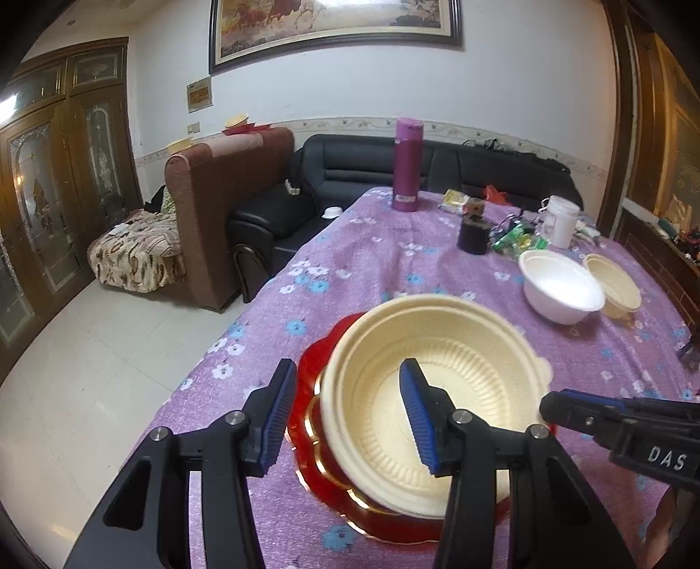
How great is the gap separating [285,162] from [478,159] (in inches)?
49.14

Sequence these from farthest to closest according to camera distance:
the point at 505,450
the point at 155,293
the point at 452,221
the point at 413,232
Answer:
the point at 155,293, the point at 452,221, the point at 413,232, the point at 505,450

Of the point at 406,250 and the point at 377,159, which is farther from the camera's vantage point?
the point at 377,159

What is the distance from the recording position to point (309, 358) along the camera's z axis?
20.2cm

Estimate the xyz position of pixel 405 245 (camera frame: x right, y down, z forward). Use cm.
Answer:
(9.8, -8.5, 45.4)

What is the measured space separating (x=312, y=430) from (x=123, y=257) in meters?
2.06

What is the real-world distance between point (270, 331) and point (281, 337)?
1.6 cm

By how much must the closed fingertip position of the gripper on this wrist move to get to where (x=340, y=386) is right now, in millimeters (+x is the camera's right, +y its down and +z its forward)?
(-4, 17, 15)

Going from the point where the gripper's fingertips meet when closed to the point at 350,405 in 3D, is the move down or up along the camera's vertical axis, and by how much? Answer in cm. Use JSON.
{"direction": "down", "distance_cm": 3.1}

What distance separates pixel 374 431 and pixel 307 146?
5.733 ft

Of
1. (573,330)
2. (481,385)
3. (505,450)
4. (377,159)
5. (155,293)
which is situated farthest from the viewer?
(155,293)

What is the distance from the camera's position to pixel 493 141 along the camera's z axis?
132.6 centimetres

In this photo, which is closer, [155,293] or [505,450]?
[505,450]

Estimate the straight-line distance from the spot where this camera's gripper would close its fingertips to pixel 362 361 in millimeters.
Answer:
39

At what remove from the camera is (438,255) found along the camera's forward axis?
1.401 feet

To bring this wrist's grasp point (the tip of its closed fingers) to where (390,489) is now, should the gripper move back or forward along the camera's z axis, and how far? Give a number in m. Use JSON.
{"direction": "back", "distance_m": 0.034}

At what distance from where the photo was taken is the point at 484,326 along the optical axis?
17.2 cm

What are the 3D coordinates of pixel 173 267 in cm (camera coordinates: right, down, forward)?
(-98.6, -15.5, 127.8)

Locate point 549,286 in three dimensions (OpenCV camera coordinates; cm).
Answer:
(32.3, -1.4, 34.6)

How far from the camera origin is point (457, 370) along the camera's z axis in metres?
0.18

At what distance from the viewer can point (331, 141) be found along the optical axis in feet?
4.95

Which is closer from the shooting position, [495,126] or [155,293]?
[495,126]

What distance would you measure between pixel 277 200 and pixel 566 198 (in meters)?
1.77

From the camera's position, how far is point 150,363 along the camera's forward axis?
112.4cm

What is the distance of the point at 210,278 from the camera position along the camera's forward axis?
1.30 meters

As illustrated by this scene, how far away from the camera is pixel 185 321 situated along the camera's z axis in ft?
4.55

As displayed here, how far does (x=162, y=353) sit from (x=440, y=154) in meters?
1.93
